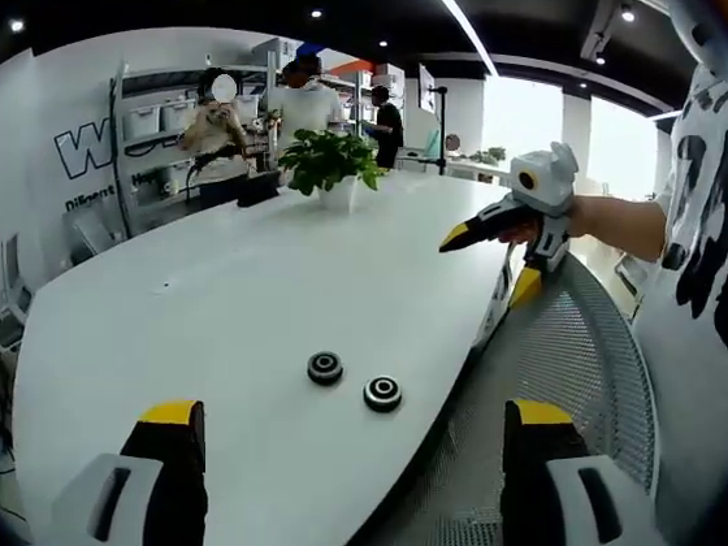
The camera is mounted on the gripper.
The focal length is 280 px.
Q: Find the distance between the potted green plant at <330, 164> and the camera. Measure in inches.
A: About 34.1 in from the camera.
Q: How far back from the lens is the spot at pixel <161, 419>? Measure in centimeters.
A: It's roughly 7.0 cm from the lens.
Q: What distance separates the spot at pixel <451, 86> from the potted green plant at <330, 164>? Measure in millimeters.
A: It's about 5009 mm.
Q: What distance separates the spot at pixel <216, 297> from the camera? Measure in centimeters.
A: About 48.3 cm.
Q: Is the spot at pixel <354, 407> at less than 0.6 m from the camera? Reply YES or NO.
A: YES.
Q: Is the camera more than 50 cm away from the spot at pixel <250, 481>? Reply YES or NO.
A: NO.
